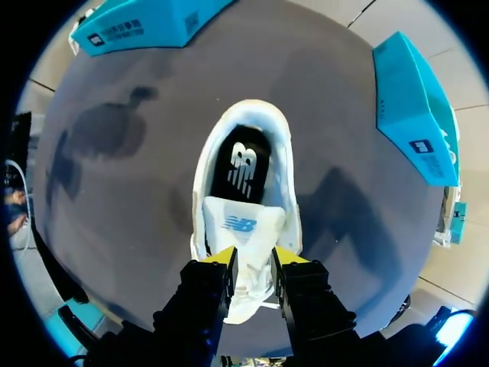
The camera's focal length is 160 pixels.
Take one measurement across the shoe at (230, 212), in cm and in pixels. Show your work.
Real span ≈ 8.9 cm
Endpoints: (193, 217), (297, 205)
Span in pixels = √((297 − 193)² + (217 − 205)²) = 105 px
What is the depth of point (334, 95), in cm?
23.0
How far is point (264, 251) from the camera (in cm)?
12.3
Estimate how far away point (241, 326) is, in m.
0.237
